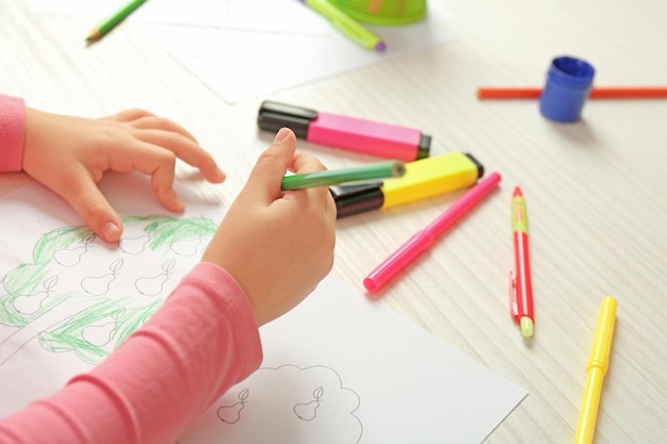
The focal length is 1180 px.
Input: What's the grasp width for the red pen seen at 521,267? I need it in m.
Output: around 0.012 metres
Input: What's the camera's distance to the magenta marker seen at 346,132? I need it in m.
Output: around 0.799 metres
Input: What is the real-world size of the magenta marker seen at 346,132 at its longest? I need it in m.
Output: around 0.118 metres
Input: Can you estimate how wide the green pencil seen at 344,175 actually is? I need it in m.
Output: around 0.006 metres
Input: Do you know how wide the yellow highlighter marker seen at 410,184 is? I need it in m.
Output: around 0.024 metres
